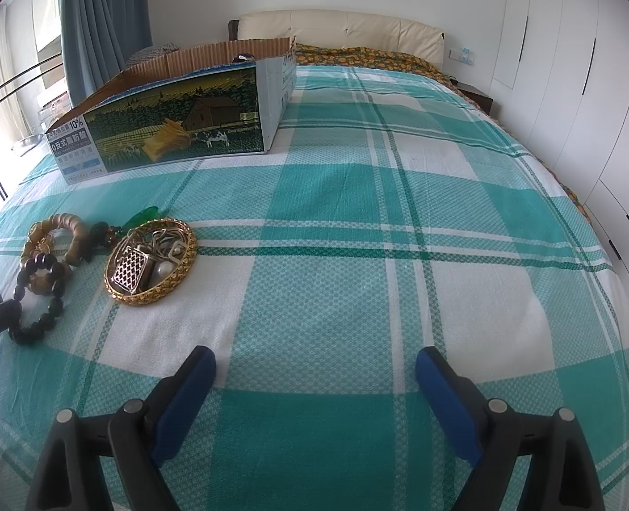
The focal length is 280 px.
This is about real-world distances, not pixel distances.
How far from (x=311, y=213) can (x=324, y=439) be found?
0.429ft

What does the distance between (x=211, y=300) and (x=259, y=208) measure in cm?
7.3

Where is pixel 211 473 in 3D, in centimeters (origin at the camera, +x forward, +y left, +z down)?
(7.8, 4.1, 8.6)

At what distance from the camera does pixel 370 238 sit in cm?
16.2

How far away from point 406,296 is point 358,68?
24.15 inches

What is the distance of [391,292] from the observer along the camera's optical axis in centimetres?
13.6

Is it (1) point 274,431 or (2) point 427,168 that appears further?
(2) point 427,168

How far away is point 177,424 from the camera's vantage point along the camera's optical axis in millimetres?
65

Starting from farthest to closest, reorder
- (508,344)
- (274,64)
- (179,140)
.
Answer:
(179,140)
(274,64)
(508,344)

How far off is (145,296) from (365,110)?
31.7cm

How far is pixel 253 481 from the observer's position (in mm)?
77

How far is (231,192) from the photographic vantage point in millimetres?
193

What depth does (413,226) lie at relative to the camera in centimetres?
16.9

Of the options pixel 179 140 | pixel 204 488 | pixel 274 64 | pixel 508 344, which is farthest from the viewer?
pixel 179 140

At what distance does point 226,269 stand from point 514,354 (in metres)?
0.164

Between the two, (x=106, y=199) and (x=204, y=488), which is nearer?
(x=204, y=488)

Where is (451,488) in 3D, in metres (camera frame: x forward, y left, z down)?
(0.070, -0.056, 0.093)

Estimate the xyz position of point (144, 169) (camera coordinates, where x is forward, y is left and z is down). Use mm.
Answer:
(229, 170, -89)

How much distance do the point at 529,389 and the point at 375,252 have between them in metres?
0.117

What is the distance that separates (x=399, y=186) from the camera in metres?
0.199

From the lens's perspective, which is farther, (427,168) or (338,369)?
(427,168)

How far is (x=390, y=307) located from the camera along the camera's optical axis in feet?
0.428

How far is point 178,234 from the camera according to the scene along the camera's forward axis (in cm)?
15.7
